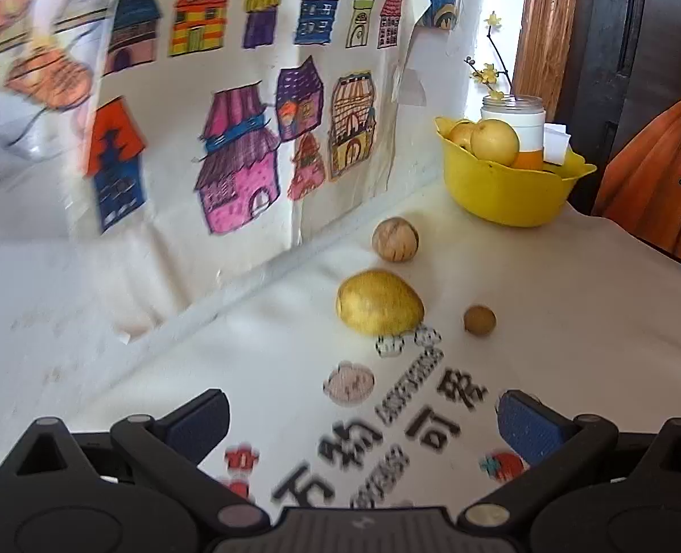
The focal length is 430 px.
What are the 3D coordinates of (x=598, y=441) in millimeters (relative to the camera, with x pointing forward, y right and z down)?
(77, 58, 37)

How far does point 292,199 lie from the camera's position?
14.20 inches

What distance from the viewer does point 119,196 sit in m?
0.24

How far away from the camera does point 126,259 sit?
0.26 m

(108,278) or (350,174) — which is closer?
(108,278)

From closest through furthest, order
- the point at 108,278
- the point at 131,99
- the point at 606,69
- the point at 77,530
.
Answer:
1. the point at 77,530
2. the point at 131,99
3. the point at 108,278
4. the point at 606,69

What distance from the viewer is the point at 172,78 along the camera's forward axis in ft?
0.75

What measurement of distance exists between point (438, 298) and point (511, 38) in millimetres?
429

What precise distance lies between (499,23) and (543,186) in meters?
0.29

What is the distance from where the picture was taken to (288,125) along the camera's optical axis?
1.064 feet

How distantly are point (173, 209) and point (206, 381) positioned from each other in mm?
127

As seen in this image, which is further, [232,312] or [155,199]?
[232,312]

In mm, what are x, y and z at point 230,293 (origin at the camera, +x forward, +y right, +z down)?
(357, -95, 14)

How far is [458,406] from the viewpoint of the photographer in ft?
0.96

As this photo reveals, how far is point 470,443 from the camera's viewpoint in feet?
0.87

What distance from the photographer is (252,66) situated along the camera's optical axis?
27.3 centimetres

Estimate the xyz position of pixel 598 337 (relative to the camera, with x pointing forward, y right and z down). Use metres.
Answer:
(0.354, 0.251, 0.058)

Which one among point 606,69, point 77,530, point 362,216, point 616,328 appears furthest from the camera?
point 606,69

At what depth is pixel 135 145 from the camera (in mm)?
231

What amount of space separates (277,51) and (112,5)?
14.2 centimetres

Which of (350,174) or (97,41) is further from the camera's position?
(350,174)

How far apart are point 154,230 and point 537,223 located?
444 millimetres

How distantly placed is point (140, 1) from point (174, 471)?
0.23m
